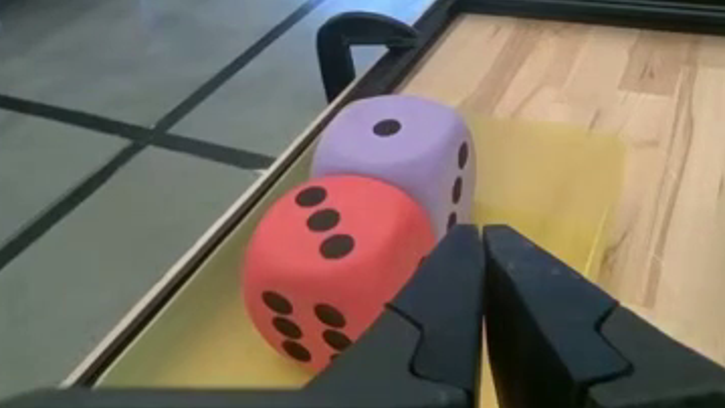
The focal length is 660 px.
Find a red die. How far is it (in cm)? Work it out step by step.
Pixel: (344, 239)
Opposite edges: (262, 335), (388, 185)
Span in pixels = sqrt((388 - 262)^2 + (335 - 185)^2) = 196 px
Physical span: about 9.9 cm
Distance = focal length * physical span / span in pixels = 660 * 9.9 / 196 = 33.3 cm
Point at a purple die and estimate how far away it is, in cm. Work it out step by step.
Pixel: (396, 138)
Opposite edges: (334, 119), (474, 187)
Span in pixels = sqrt((474 - 334)^2 + (187 - 119)^2) = 156 px
Physical span: about 9.4 cm
Distance = focal length * physical span / span in pixels = 660 * 9.4 / 156 = 39.8 cm
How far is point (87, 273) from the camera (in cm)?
167.9
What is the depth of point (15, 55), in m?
2.85
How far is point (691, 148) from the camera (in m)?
0.46
